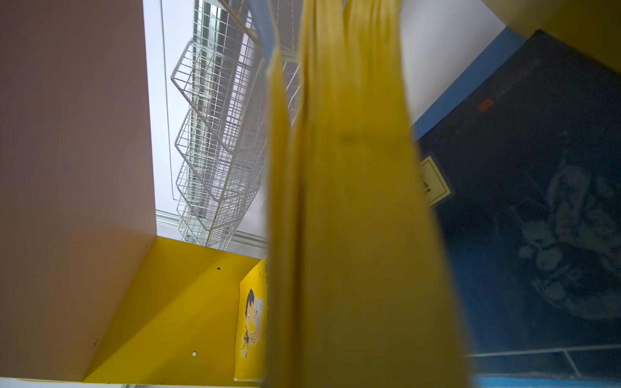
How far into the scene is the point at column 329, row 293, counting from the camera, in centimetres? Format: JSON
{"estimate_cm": 9}
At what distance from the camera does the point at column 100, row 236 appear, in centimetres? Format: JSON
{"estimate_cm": 21}
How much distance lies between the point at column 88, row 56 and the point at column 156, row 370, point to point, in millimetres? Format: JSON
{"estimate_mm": 388}
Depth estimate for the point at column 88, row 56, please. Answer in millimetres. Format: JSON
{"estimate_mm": 135}
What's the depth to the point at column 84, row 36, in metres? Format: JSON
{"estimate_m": 0.13}
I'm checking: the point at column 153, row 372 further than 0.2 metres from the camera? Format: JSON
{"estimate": true}
